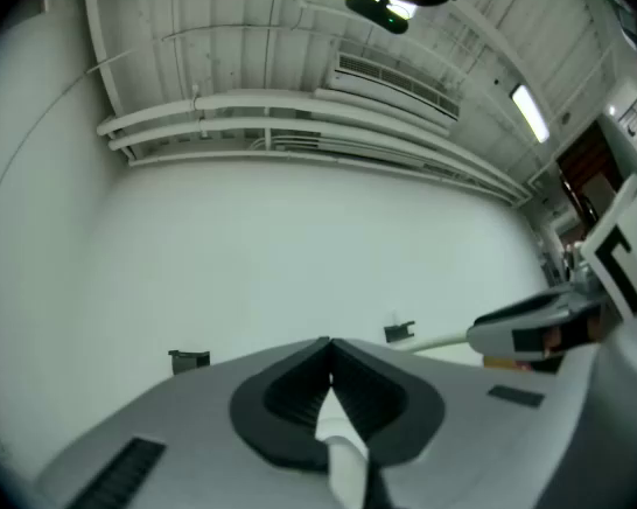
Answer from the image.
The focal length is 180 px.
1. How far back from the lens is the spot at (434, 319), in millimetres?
The depth is 1035 millimetres.
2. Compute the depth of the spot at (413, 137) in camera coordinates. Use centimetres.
Looks like 137.7 centimetres.
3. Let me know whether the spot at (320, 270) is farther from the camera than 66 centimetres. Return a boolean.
True
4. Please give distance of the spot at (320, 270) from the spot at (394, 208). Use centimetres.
89.6 centimetres
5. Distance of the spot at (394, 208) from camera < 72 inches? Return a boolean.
True
